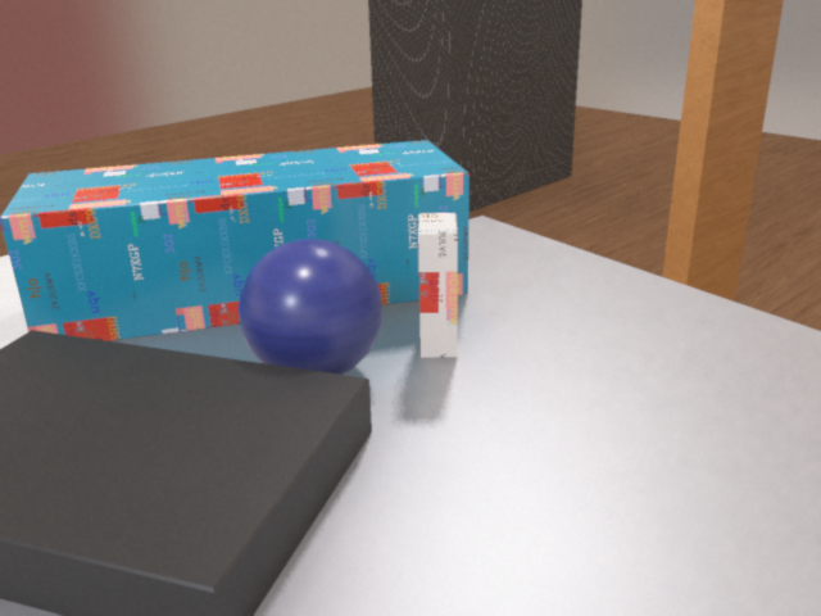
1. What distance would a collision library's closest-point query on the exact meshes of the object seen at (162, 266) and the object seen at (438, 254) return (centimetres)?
approximately 3.9 cm
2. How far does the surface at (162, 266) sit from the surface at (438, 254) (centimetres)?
approximately 14.5 cm
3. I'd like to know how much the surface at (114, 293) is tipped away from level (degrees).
approximately 90 deg
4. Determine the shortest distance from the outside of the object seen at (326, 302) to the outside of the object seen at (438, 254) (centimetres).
approximately 1.9 cm
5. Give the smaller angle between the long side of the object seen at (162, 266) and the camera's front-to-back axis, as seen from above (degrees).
approximately 76 deg
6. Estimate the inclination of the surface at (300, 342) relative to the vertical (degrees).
approximately 0 deg
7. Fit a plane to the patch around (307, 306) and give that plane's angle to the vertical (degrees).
approximately 27 deg
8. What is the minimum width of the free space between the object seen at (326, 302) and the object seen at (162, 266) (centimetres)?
approximately 3.2 cm
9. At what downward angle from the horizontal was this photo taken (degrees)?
approximately 25 deg
